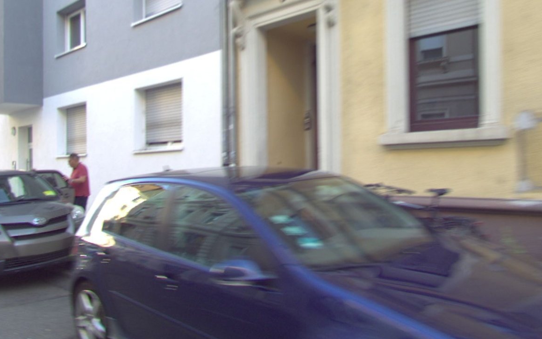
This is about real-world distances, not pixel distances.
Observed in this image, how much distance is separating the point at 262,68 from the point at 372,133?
243 cm

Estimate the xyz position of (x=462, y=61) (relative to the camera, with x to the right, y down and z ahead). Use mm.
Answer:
(4155, -2273, 9970)

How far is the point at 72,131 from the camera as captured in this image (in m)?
13.0

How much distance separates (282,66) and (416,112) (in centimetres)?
306

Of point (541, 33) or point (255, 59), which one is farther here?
point (255, 59)

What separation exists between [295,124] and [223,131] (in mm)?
1368

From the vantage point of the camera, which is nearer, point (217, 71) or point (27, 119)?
point (217, 71)

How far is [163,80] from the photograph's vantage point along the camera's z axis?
31.1 ft

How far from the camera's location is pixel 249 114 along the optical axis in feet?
25.8

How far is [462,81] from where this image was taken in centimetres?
983

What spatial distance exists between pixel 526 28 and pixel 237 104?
4585 mm

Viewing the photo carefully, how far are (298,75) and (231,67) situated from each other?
4.45 feet

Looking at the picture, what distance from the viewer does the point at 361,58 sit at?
6.45 meters

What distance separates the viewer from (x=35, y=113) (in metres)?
14.0

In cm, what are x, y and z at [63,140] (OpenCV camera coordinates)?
(-580, -80, 1316)

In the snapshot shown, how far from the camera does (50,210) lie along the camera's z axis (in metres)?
6.52

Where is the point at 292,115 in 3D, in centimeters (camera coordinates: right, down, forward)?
(40, -98, 857)

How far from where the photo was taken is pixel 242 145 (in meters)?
8.04

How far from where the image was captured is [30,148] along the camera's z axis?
15.0 m

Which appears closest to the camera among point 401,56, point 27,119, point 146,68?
point 401,56

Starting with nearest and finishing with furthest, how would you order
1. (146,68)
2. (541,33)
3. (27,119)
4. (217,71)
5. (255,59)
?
(541,33), (255,59), (217,71), (146,68), (27,119)

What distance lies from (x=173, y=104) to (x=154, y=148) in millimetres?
1175

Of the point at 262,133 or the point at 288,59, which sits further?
the point at 288,59
